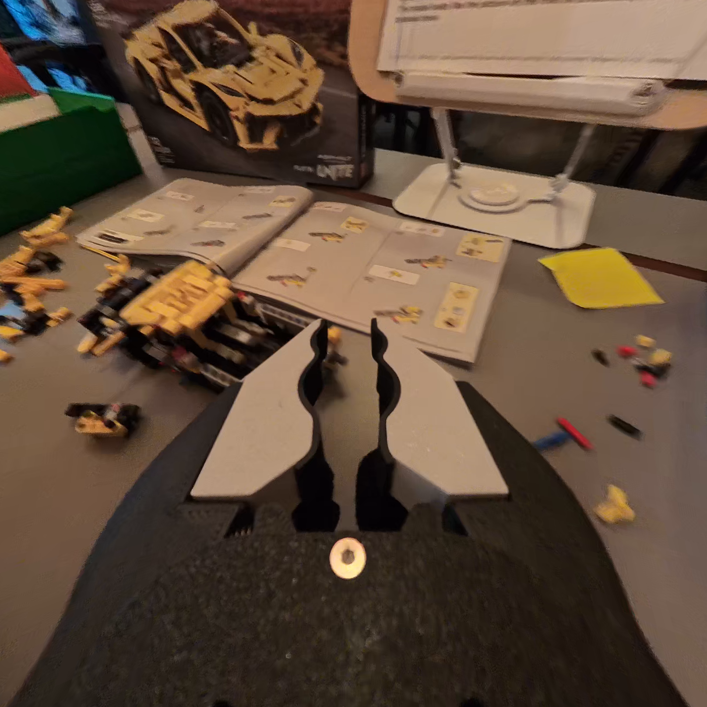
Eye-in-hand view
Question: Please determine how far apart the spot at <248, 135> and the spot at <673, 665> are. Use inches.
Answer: 24.6 in

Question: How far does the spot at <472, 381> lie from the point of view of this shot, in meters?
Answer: 0.231 m

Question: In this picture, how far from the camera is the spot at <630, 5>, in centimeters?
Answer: 20.3 cm

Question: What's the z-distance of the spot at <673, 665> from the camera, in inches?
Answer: 5.3 in

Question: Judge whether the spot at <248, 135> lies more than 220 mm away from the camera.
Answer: yes

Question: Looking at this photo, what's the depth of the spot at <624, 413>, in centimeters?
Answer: 20.8 cm

